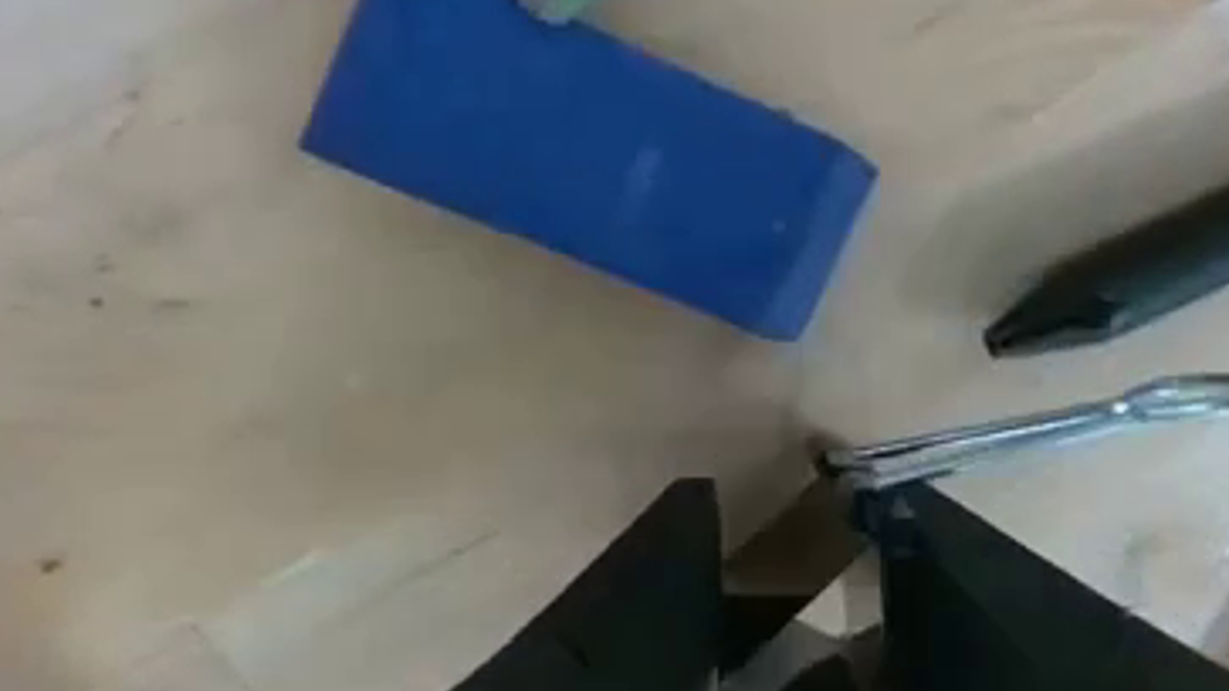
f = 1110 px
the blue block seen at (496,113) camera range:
3.7 inches
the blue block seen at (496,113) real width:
0.7 inches
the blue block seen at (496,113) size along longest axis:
1.9 inches
